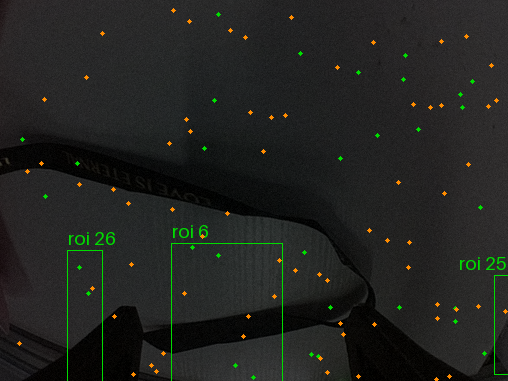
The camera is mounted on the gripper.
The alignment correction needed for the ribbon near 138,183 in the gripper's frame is 68 mm to the left and 3 mm up.
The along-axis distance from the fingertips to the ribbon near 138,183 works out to 96 mm.
